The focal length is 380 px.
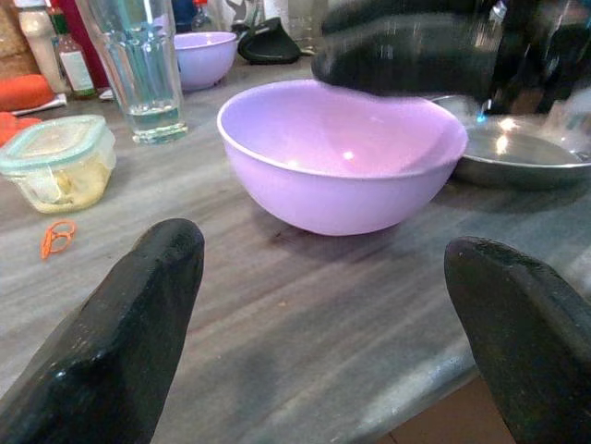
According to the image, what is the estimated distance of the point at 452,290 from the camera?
0.10 metres

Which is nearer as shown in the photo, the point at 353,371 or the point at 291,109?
the point at 353,371

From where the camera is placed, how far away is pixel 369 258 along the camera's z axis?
8.11 inches

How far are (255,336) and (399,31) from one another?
0.14 metres

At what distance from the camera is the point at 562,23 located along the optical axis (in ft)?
0.36

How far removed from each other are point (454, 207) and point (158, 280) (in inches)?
8.49

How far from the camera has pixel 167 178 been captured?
0.30 meters

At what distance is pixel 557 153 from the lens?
11.48 inches

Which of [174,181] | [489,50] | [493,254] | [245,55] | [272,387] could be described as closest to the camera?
[493,254]

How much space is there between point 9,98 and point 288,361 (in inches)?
20.69

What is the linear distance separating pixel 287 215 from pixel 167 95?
0.805 ft

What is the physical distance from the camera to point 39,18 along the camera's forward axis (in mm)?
479

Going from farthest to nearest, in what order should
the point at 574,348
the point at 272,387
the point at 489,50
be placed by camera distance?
the point at 272,387
the point at 489,50
the point at 574,348

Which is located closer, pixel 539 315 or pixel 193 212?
pixel 539 315

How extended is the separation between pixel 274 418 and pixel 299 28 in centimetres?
72.9

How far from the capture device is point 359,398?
0.14m

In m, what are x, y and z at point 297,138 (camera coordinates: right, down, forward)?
(-0.001, -0.060, 0.273)

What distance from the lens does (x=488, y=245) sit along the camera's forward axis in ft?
0.29

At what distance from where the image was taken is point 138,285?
2.56 inches

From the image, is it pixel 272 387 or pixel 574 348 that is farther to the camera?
pixel 272 387

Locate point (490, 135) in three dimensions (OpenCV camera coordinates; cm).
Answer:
(16.2, -7.2, 31.4)

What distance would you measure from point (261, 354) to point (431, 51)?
134mm

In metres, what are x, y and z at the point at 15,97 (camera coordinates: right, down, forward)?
(-0.364, -0.157, 0.471)
